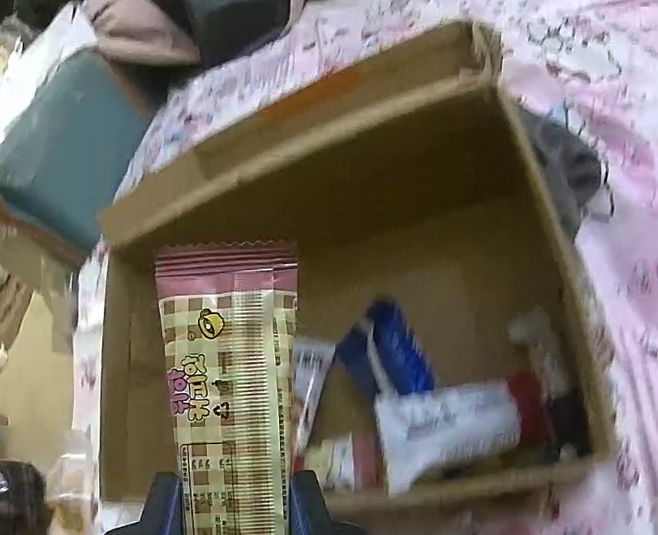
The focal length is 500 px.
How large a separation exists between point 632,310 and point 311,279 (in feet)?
0.74

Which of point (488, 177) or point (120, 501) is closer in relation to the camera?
point (120, 501)

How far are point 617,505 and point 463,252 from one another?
17.9 cm

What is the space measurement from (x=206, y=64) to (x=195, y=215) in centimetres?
71.8

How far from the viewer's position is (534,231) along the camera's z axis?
29.7 cm

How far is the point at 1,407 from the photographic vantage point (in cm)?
160.5

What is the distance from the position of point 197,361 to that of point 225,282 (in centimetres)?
2.1

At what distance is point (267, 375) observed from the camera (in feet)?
0.38

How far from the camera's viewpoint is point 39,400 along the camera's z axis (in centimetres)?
146.9

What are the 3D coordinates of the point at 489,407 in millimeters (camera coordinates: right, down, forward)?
(86, 68, 245)

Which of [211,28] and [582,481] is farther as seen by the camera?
[211,28]

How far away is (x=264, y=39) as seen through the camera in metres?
0.89

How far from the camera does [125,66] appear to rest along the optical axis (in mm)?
913

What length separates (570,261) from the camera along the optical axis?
189mm

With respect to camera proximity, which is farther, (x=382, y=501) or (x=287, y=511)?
(x=382, y=501)

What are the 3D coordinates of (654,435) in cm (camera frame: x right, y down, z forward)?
(18.2, 7.8, 21.9)

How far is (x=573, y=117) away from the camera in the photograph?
37.5 cm
